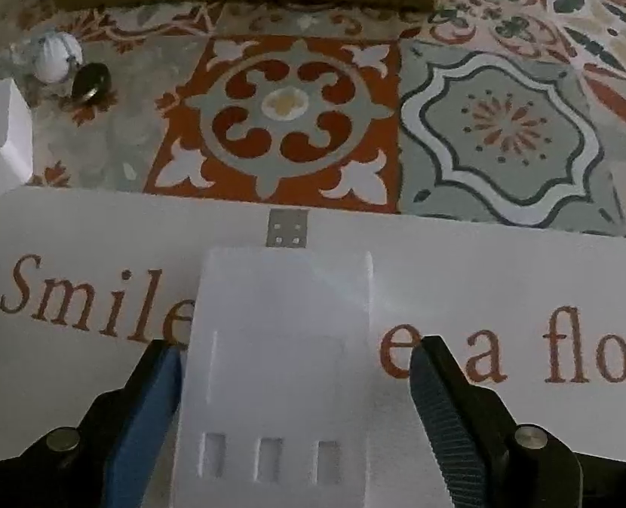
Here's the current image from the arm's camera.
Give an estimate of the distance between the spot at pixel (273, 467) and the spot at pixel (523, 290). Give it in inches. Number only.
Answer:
3.7
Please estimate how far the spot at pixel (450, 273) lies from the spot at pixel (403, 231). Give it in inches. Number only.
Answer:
0.8
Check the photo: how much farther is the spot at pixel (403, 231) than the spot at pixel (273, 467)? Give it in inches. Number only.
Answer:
1.9
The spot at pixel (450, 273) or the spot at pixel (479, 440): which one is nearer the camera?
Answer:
spot at pixel (479, 440)
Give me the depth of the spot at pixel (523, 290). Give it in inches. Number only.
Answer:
5.5
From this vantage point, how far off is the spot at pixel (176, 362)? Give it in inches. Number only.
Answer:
4.5
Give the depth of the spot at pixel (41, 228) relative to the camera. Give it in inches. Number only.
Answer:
6.1
